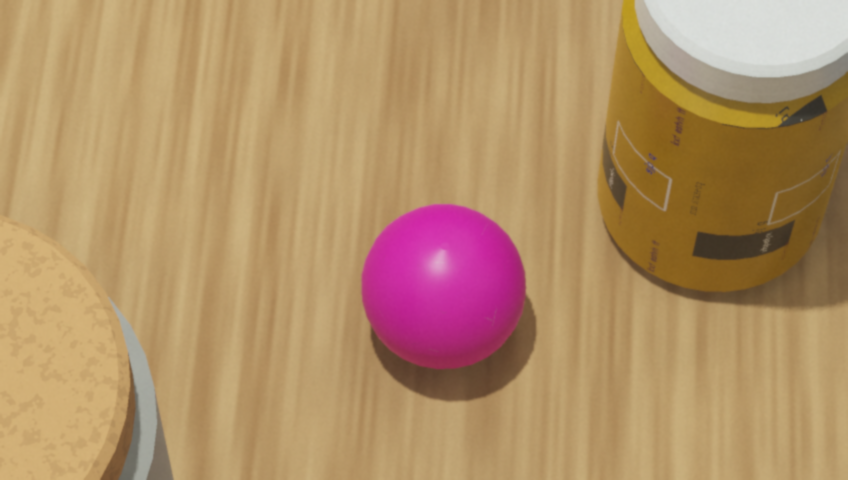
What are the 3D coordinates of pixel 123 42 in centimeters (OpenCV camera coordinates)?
(-8.6, -5.6, 67.4)

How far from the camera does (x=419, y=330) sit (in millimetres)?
595

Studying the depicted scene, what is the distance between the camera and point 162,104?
0.664 metres

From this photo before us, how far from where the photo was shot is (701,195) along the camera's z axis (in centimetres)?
58.8

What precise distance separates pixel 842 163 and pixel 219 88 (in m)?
0.175

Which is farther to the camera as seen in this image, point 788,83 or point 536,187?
point 536,187

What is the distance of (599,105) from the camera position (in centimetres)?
66.5

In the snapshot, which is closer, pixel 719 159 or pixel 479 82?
pixel 719 159

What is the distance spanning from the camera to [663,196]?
597mm

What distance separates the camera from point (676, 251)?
615 mm

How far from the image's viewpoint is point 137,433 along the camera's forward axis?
1.532 feet

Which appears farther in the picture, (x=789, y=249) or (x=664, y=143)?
(x=789, y=249)

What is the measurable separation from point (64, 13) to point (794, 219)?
0.720 ft

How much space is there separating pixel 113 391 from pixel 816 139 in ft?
0.659

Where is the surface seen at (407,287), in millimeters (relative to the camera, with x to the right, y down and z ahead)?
(-4, 12, 593)

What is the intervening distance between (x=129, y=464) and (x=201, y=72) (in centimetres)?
22.5

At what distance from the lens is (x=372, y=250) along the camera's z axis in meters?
0.606
